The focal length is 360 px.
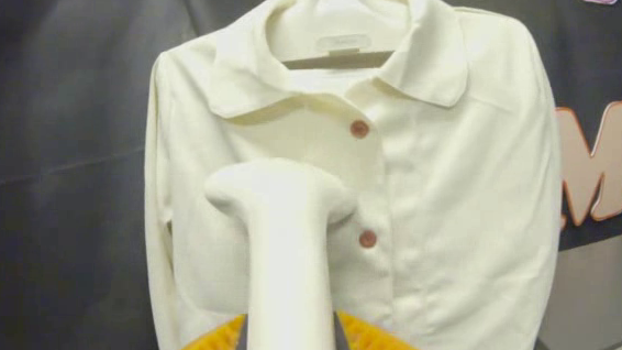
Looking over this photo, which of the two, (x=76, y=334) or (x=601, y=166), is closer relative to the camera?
(x=76, y=334)

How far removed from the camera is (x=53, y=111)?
39.8 centimetres

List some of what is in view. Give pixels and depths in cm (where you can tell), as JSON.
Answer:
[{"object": "garment steamer", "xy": [287, 303]}, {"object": "cream shirt", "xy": [452, 193], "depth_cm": 28.4}, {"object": "hanger", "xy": [334, 17]}]

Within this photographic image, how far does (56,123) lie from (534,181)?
56.8 centimetres

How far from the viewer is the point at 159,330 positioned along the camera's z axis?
34.7 centimetres

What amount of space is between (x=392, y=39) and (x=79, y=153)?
0.43 m

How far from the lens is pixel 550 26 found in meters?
0.58

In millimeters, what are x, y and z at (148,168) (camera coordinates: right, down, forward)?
(-162, -6, 335)

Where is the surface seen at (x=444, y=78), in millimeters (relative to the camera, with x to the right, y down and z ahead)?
(113, -92, 279)

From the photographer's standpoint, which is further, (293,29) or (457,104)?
(293,29)

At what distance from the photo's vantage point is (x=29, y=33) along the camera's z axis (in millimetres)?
356

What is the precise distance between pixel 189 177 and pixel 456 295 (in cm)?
26.7

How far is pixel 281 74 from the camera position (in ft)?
0.93

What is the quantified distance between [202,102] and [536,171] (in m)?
0.31

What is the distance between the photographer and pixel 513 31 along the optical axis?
292mm

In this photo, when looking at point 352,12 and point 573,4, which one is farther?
point 573,4

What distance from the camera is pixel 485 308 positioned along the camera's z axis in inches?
11.00

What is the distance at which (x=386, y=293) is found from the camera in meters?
0.29
